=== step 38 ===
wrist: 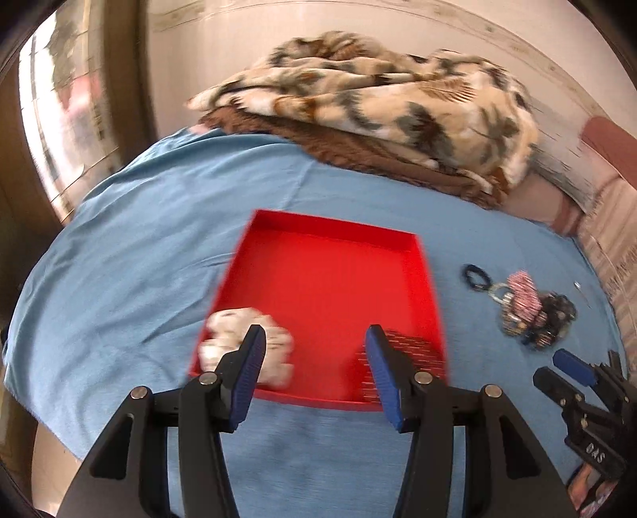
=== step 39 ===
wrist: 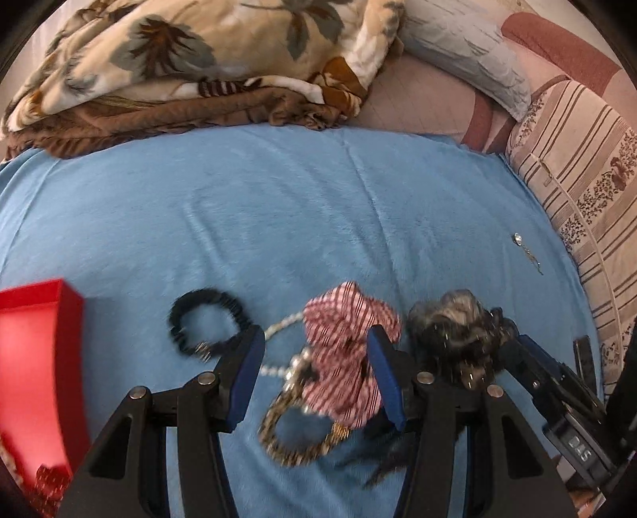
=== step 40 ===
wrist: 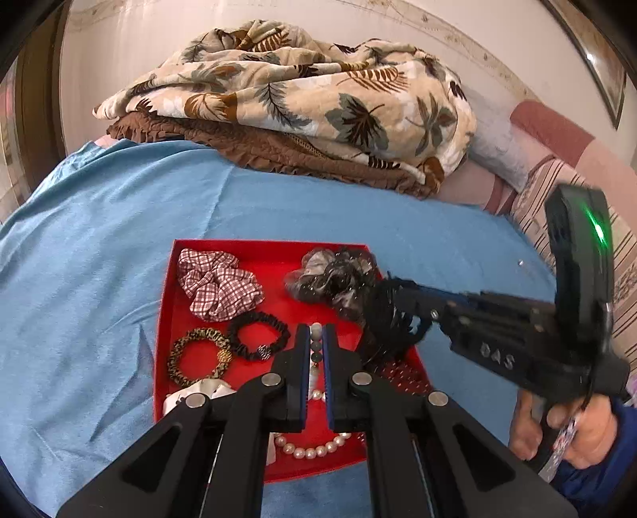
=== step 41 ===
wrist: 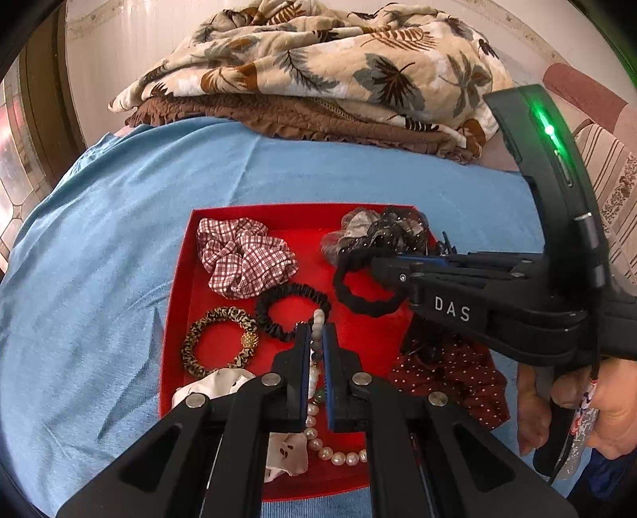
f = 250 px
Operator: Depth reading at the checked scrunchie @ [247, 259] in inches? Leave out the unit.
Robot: 7.3
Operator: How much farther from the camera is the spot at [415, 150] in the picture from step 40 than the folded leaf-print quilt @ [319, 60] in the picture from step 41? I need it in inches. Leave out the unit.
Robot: 6.6
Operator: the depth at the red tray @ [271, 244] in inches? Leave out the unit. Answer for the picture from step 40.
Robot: 10.8
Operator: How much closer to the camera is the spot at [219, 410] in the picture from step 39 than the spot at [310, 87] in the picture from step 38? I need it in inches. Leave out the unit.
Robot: 16.2
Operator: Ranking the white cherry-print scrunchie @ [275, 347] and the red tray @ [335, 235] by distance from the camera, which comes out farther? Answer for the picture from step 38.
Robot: red tray
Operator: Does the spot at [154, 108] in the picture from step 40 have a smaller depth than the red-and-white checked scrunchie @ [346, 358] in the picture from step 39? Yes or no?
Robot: no
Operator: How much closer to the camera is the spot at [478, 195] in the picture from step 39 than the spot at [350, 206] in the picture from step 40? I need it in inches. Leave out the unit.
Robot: 5.3
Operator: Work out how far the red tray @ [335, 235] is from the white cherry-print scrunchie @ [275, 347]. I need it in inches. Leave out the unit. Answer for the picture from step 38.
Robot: 7.6
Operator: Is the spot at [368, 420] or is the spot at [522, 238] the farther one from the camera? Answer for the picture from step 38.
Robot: spot at [522, 238]
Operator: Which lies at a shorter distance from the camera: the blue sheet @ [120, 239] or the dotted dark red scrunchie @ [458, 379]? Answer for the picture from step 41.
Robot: dotted dark red scrunchie
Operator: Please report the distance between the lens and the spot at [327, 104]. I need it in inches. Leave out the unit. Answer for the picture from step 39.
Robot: 11.8
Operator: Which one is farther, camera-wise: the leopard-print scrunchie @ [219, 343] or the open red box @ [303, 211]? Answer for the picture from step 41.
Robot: open red box
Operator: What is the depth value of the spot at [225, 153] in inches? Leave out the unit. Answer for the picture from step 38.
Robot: 19.6
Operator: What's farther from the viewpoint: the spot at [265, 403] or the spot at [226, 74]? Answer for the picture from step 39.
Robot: spot at [226, 74]
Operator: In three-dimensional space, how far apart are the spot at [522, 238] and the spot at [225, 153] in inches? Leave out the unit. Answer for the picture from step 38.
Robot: 29.4
